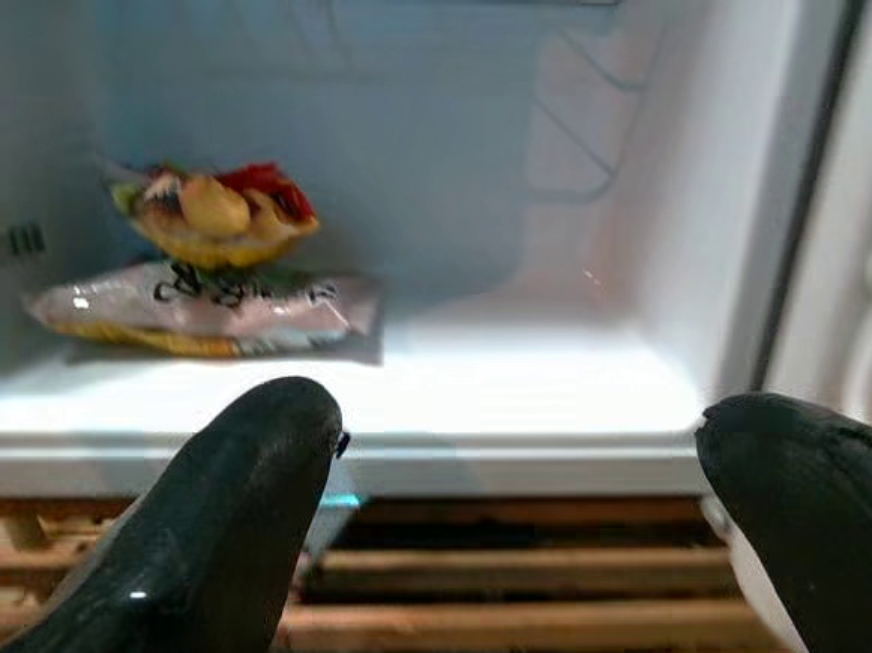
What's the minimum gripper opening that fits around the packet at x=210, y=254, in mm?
Around 48mm.
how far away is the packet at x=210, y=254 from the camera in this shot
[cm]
Around 30.9cm.
